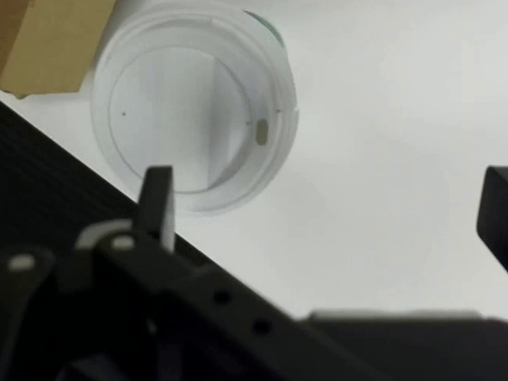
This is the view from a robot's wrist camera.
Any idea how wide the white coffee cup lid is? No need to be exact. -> The white coffee cup lid: about 86 mm.
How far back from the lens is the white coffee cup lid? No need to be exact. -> Around 232 mm.
